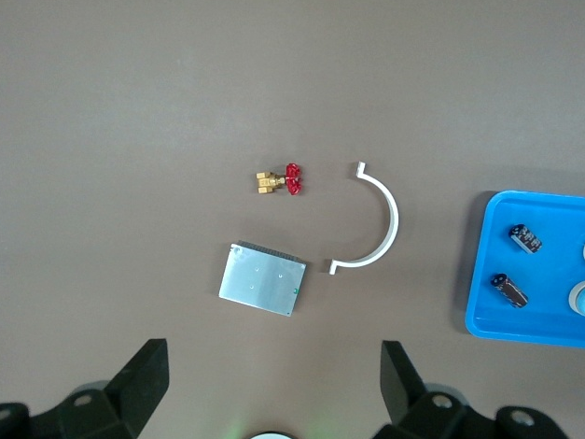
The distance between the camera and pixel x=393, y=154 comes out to 61.5 cm.
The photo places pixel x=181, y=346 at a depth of 67.8 cm.
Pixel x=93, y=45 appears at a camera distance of 60.2 cm.
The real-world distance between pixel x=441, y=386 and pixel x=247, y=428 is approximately 38.3 cm.
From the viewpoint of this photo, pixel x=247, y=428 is 69.9 cm away.
